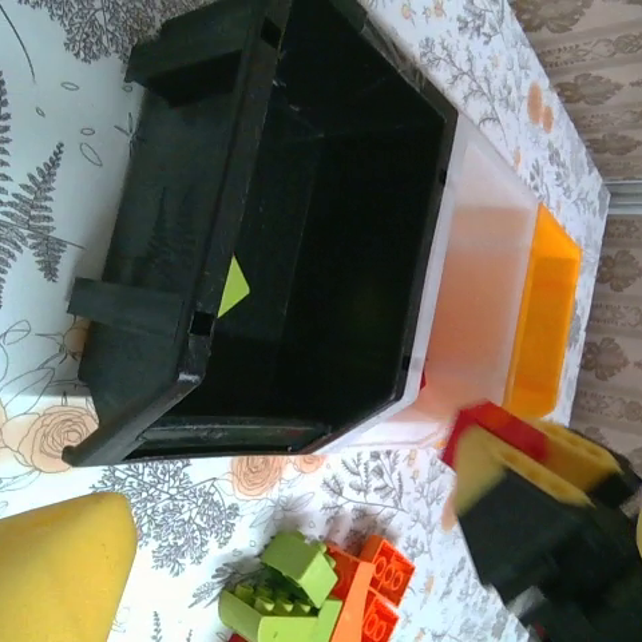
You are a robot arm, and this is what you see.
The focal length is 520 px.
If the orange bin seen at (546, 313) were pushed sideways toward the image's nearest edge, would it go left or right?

right

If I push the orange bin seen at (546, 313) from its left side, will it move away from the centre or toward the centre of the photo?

away from the centre

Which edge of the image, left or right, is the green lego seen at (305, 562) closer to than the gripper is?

left

